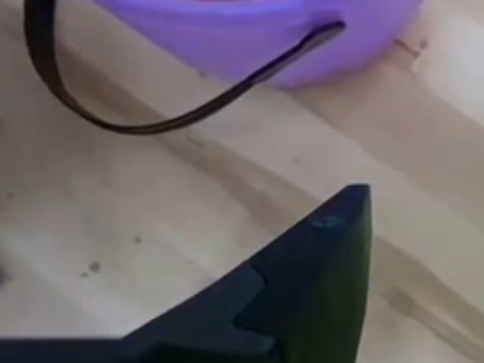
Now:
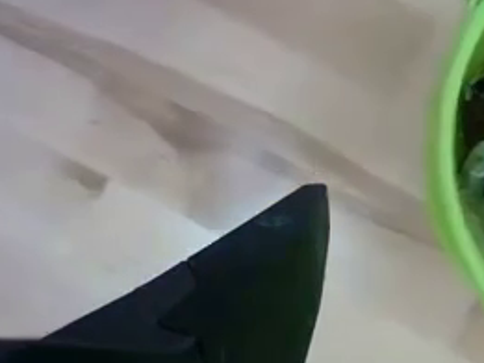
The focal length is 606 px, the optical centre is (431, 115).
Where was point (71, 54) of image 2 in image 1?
[231, 176]
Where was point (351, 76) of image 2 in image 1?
[482, 224]
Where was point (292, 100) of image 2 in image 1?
[425, 241]
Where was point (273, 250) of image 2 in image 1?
on the gripper
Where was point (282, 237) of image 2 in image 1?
on the gripper
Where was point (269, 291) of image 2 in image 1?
on the gripper
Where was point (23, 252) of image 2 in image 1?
hidden
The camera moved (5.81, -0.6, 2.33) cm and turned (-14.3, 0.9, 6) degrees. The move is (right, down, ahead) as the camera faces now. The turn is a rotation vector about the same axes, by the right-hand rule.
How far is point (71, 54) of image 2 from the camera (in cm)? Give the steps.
In image 1: (231, 176)
Lens distortion: small
Corrected for the turn = (231, 176) rotated by (14.3, -0.9, -6) degrees = (220, 45)
Disparity in x = 220 - 71 = 149 px
Pixels from centre = 220 - 431 = -211 px
Depth = (focal length × move right - pixels from centre × move ahead) / disparity = (606 × 5.81 - (-211) × 2.33) / 149 = (3520.86 - (-491.63)) / 149 = 4012.49 / 149 = 26.9 cm
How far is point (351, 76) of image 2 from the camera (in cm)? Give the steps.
In image 1: (482, 224)
Lens distortion: small
Corrected for the turn = (482, 224) rotated by (14.3, -0.9, -6) degrees = (475, 66)
Disparity in x = 475 - 351 = 124 px
Pixels from centre = 475 - 431 = 44 px
Depth = (focal length × move right - pixels from centre × move ahead) / disparity = (606 × 5.81 - 44 × 2.33) / 124 = (3520.86 - 102.52) / 124 = 3418.34 / 124 = 27.6 cm
